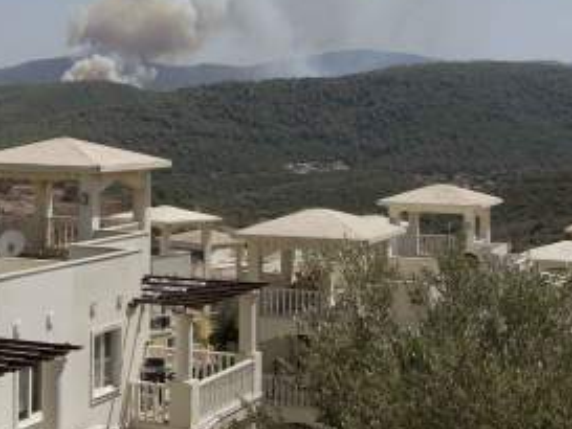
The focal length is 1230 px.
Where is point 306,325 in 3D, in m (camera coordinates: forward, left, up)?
(14.67, -0.22, -1.31)

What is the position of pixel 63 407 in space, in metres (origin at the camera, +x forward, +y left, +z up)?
(17.93, 3.29, -2.86)

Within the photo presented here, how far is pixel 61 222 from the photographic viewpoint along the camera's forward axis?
71.8 ft

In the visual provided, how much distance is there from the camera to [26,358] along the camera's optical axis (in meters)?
14.1

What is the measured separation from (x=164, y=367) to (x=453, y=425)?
60.5 feet

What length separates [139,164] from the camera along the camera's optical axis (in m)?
21.6

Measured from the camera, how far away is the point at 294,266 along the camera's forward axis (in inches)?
1067

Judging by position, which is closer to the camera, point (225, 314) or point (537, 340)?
point (537, 340)

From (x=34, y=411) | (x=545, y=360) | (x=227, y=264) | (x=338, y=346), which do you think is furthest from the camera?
(x=227, y=264)

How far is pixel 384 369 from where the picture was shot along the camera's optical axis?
1069cm

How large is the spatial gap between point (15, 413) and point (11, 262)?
3.48m

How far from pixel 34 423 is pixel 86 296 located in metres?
2.28

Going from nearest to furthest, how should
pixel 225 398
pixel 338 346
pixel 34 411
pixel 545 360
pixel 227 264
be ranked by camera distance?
1. pixel 545 360
2. pixel 338 346
3. pixel 34 411
4. pixel 225 398
5. pixel 227 264

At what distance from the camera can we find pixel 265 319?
25.9 meters

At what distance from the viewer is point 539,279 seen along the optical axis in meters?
11.8

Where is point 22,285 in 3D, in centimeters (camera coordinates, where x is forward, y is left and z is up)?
(1645, 360, -98)

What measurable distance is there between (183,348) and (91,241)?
7.92 ft

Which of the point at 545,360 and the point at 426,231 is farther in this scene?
the point at 426,231

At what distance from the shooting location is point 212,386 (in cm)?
2102

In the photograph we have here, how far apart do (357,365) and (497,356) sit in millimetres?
2270

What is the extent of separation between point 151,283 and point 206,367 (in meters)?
3.03

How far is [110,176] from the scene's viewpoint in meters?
20.9
